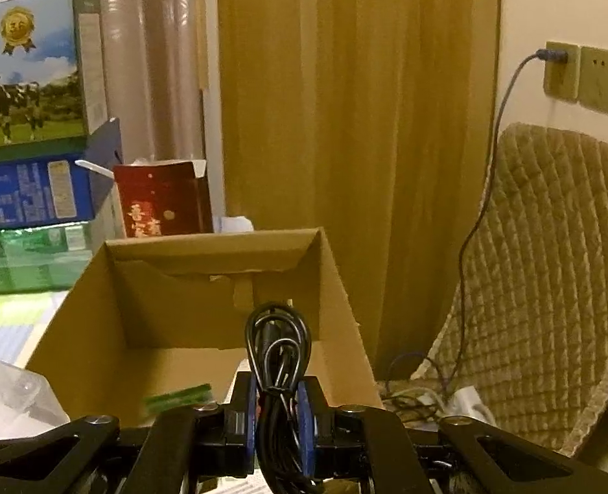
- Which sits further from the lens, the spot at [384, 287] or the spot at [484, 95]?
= spot at [384, 287]
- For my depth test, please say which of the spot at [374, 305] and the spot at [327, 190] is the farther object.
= spot at [374, 305]
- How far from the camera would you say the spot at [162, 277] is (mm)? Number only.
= 447
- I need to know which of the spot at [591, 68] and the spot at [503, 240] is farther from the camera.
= spot at [503, 240]
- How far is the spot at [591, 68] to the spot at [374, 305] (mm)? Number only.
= 602
